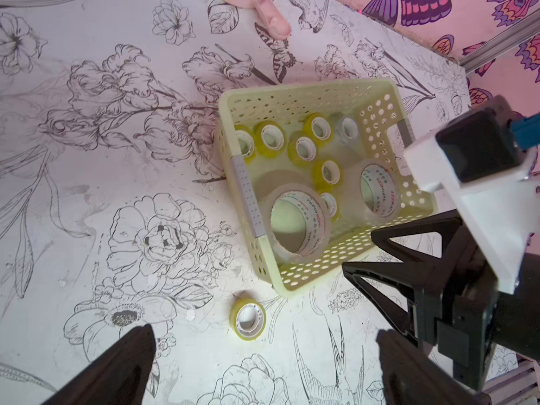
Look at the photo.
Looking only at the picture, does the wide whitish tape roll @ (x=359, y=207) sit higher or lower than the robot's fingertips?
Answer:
higher
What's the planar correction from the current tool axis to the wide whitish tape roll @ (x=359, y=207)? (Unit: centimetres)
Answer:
13.6 cm right / 6.6 cm down
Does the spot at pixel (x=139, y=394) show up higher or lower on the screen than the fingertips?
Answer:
lower
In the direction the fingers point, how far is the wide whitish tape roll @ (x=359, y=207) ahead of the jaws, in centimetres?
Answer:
~24.1 cm
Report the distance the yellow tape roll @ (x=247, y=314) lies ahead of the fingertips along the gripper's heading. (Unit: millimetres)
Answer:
~145 mm
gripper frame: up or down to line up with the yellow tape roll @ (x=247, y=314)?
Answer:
down
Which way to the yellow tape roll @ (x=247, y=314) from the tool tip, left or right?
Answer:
left
